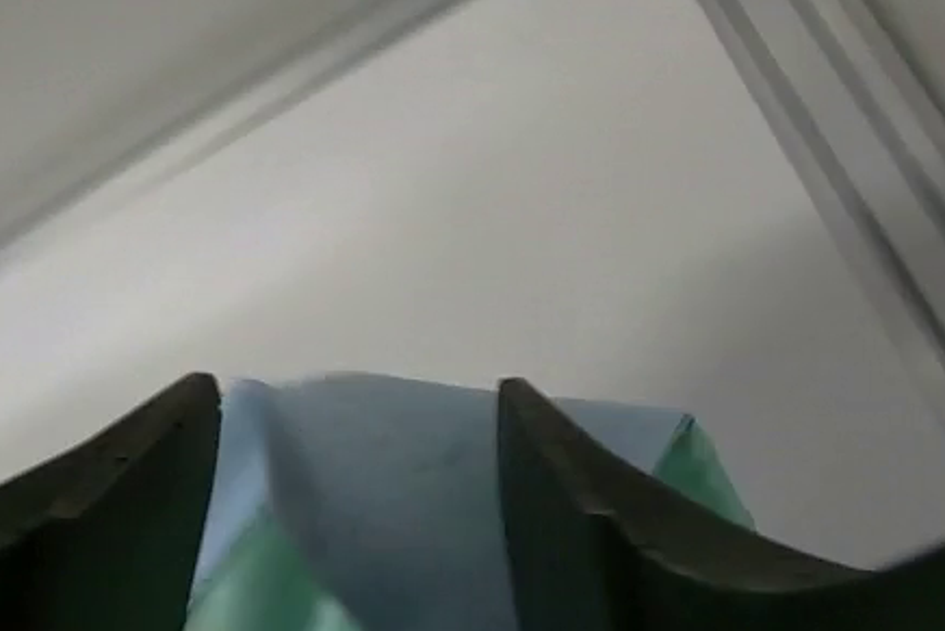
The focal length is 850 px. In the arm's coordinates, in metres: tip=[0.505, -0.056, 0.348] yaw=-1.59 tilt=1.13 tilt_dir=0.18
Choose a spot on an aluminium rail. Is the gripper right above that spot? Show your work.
Aluminium rail: at (846, 98)
Where the gripper would land: (608, 451)
Offset right in the picture: about 0.126 m
Offset up in the picture: about 0.170 m
Picture right, in the arm's axes = (cos(yaw), sin(yaw)) = (cos(-1.59), sin(-1.59)) = (-0.019, -1.000)
Picture up, in the arm's axes = (-sin(yaw), cos(yaw)) = (1.000, -0.019)
Move = offset right * picture right + offset up * picture up = 0.126 * (-0.019, -1.000) + 0.170 * (1.000, -0.019) = (0.168, -0.129) m
Target = tip + move = (0.505, -0.056) + (0.168, -0.129) = (0.673, -0.185) m
Distance to move = sqrt(0.168^2 + (-0.129)^2) = 0.212 m
Lined up (within 0.02 m)? 0.212 >= 0.02, so no
